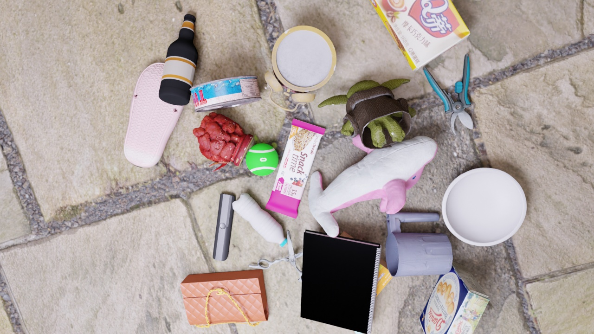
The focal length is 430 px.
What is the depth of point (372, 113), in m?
0.735
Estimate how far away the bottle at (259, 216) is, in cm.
88.0
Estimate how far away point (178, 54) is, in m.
0.806
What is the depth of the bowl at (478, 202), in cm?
81.1
